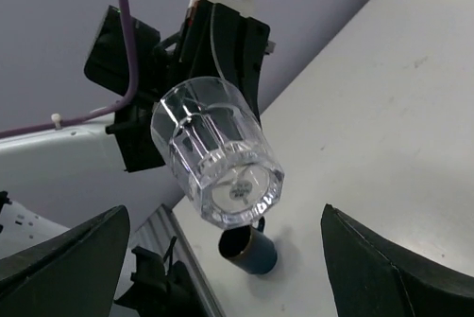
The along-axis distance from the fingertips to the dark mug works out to 20 cm.
